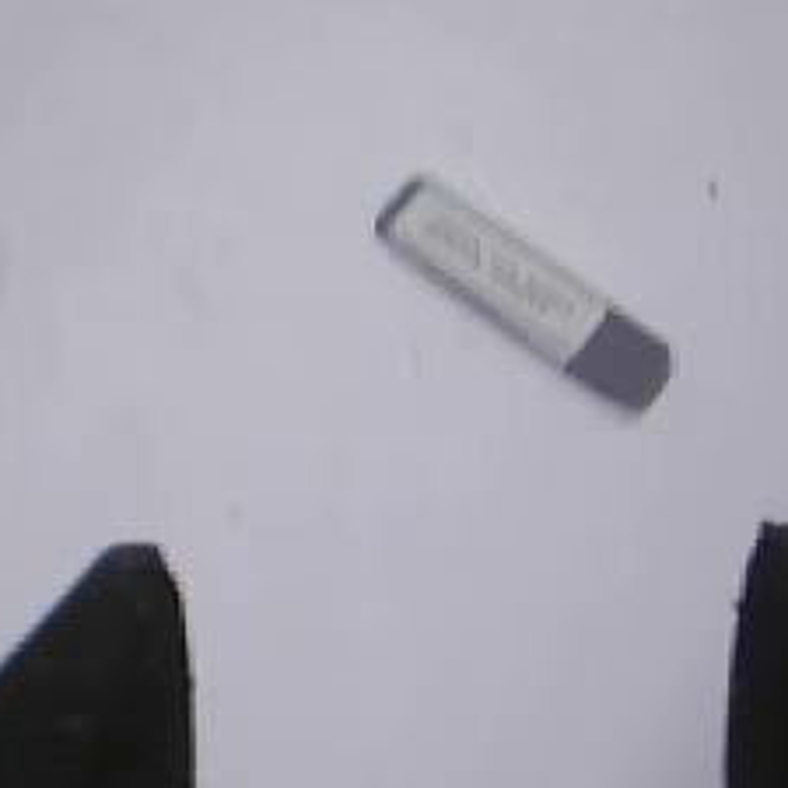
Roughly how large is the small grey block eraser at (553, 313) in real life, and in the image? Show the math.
Real size ≈ 6.6 cm
Opposite edges: (392, 200), (664, 392)
Size in pixels = √((664 − 392)² + (392 − 200)²) = 333 px
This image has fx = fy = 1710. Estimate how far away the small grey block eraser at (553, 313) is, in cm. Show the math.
Depth = focal length × real size / size in pixels = 1710 × 6.6 / 333 = 33.9 cm
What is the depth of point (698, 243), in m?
0.343
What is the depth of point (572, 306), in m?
0.331
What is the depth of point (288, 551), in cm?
33.2
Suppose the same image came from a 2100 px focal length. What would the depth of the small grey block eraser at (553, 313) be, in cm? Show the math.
Depth = focal length × real size / size in pixels = 2100 × 6.6 / 333 = 41.6 cm
